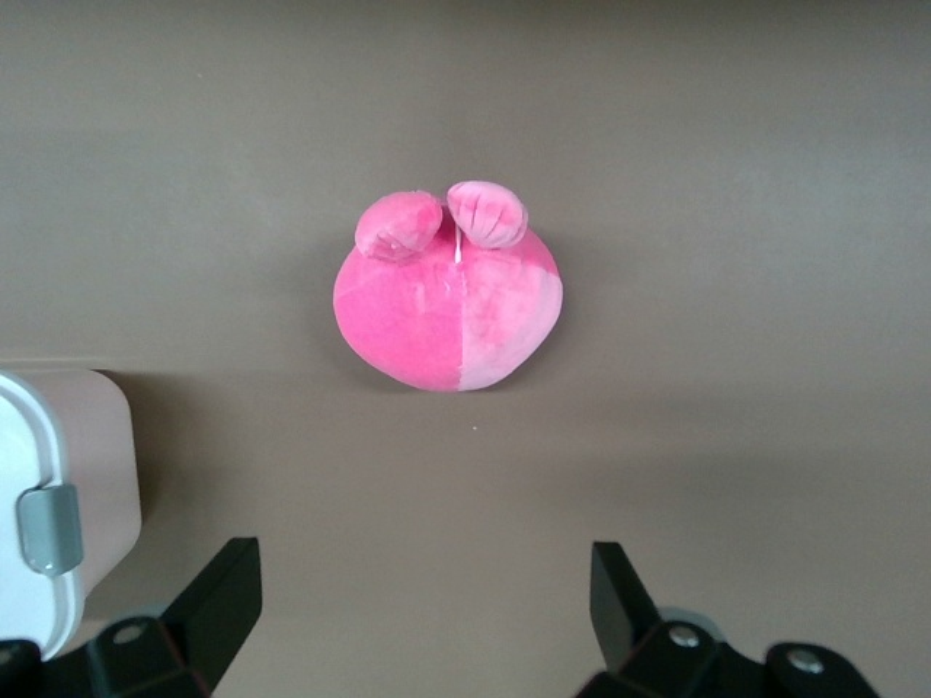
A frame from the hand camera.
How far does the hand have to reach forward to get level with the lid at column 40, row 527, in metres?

0.229 metres along the approach axis.

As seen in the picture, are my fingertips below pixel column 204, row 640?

No.

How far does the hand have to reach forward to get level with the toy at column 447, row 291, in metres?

0.247 metres along the approach axis.

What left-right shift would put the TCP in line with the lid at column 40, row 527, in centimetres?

Best guess: 29.4 centimetres left.

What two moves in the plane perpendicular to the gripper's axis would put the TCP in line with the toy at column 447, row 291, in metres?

Go 0.003 metres left and 0.074 metres up.

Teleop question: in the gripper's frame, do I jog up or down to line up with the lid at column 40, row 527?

You'd move down.

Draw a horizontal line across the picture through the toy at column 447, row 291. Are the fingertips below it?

Yes.

